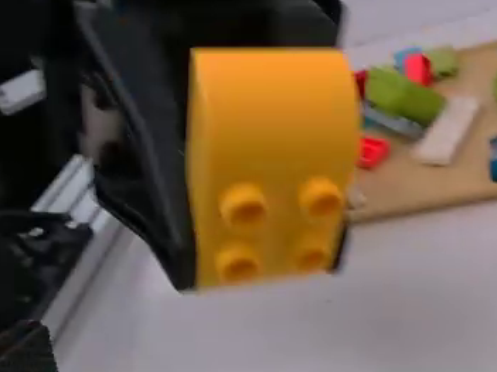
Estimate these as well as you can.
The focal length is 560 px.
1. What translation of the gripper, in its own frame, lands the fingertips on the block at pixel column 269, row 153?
Left 0.9 centimetres, up 2.5 centimetres and forward 2.4 centimetres.
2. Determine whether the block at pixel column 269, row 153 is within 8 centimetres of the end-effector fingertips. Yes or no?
Yes.
